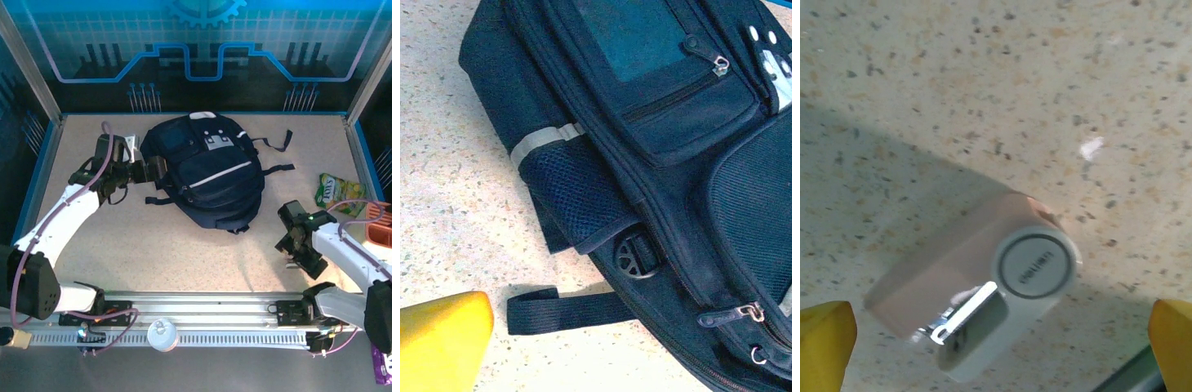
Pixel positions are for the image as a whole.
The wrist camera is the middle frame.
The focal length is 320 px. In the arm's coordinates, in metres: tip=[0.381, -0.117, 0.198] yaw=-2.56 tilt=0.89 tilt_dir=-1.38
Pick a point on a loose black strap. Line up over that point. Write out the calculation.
Loose black strap: at (568, 310)
Going straight down, the gripper lands at: (554, 306)
Error right in the picture ≈ 0.011 m
Error up in the picture ≈ -0.004 m
Picture right, in the arm's axes = (cos(yaw), sin(yaw)) = (cos(-2.56), sin(-2.56)) = (-0.836, -0.549)
Picture up, in the arm's axes = (-sin(yaw), cos(yaw)) = (0.549, -0.836)
Move = error right × picture right + error up × picture up = 0.011 × (-0.836, -0.549) + (-0.004) × (0.549, -0.836) = (-0.011, -0.003) m
New position = tip + move = (0.381, -0.117) + (-0.011, -0.003) = (0.370, -0.120) m
Distance to move = √((-0.011)² + (-0.003)²) = 0.011 m
Lined up before the move (within 0.02 m)? 0.011 < 0.02, so yes
